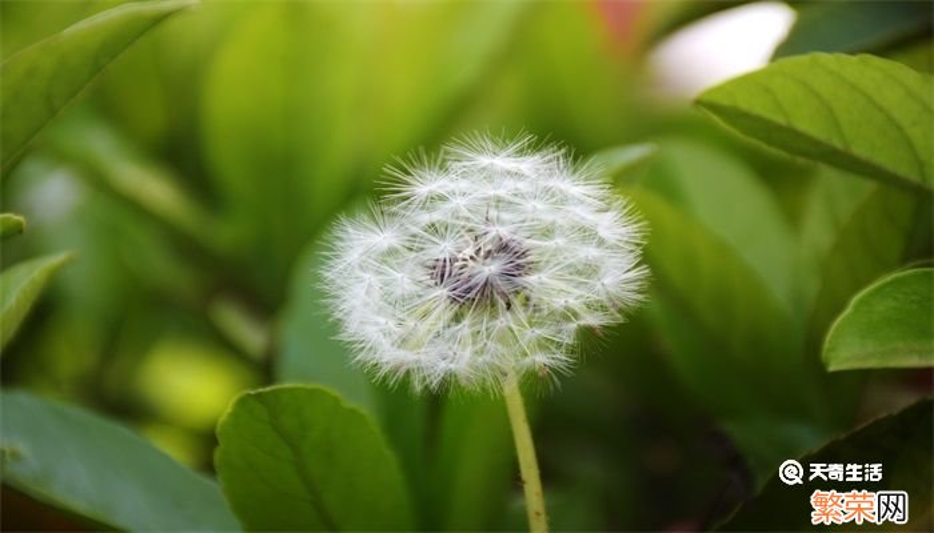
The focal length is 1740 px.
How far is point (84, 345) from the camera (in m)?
0.382
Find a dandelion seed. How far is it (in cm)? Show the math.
Location: (485, 264)
Endpoints: (332, 307), (639, 224)
Size in pixels = sqrt((639 - 332)^2 + (307 - 224)^2) = 318 px
Physical size: about 4.5 cm
Distance from the camera = focal length * physical size / size in pixels = 1740 * 4.5 / 318 = 24.6 cm
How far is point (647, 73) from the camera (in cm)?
40.6
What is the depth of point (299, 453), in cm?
24.4
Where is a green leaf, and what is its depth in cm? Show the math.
Location: (735, 336)
Endpoints: (645, 184), (802, 451)
Size in pixels = sqrt((802 - 645)^2 + (451 - 184)^2) = 310 px
Physical size: about 5.3 cm
Distance from the camera = focal length * physical size / size in pixels = 1740 * 5.3 / 310 = 29.7 cm
